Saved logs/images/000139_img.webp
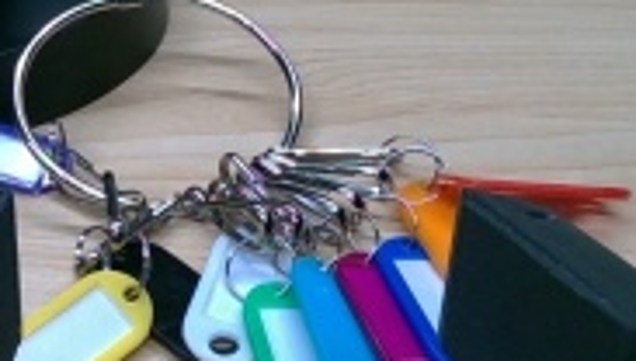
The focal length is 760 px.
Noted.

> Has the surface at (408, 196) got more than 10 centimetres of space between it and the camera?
Yes.
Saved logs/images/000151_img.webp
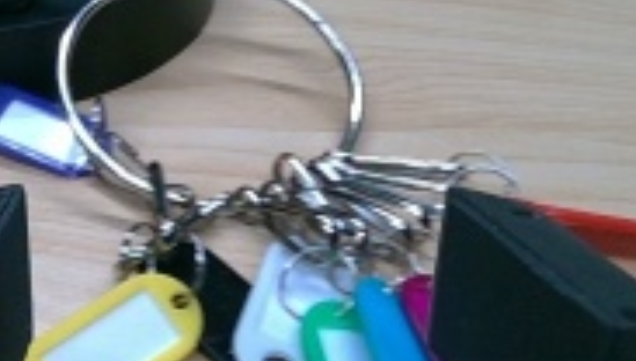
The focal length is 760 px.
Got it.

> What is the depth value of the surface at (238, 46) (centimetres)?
26.4 centimetres.
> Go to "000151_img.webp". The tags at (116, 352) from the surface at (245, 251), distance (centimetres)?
4.6 centimetres.
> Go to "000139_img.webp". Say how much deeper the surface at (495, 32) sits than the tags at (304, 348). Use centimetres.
12.2 centimetres.
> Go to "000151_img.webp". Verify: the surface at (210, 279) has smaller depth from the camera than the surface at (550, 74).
Yes.
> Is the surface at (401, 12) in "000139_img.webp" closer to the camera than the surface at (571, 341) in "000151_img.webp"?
No.
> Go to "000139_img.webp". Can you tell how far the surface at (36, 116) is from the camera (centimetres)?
24.2 centimetres.
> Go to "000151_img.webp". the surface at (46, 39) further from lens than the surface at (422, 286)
Yes.
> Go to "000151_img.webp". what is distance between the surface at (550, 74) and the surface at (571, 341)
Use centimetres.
19.7 centimetres.
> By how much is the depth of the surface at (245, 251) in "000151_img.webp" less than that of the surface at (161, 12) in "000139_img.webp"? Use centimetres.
9.2 centimetres.
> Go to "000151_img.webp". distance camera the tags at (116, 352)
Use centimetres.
15.5 centimetres.
